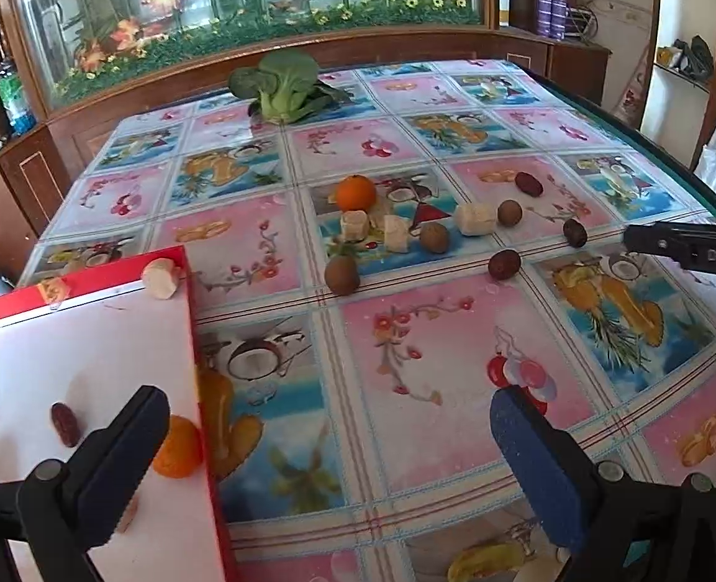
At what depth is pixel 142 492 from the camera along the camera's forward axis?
0.15m

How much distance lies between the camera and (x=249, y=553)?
141mm

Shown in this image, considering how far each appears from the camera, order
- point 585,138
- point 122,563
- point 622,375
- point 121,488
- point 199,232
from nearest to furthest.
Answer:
point 121,488, point 122,563, point 622,375, point 199,232, point 585,138

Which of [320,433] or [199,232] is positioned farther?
[199,232]

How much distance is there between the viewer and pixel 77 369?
0.20m

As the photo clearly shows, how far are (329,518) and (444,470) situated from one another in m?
0.06

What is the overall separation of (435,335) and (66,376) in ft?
0.81

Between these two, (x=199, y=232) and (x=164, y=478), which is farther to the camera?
(x=199, y=232)

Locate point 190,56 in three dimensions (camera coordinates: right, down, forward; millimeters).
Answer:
(-565, -816, 1049)

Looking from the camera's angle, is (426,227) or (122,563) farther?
(426,227)

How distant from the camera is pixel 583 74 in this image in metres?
1.25

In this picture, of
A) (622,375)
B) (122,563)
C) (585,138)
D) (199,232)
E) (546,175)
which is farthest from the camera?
(585,138)

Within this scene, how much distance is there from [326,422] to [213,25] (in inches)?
54.37

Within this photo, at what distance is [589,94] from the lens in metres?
1.33

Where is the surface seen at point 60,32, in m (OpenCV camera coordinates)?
(-1.041, -0.927, 0.805)

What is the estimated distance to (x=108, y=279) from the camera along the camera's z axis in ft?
0.81

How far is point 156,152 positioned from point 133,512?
0.47 m

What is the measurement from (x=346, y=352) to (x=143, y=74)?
1.34 meters

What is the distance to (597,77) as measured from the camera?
128.2cm

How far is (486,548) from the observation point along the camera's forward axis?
0.453 feet

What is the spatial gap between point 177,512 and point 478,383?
0.563ft

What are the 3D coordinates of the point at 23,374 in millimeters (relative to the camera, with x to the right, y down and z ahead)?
(-242, 64, 194)

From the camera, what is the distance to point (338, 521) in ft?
0.51
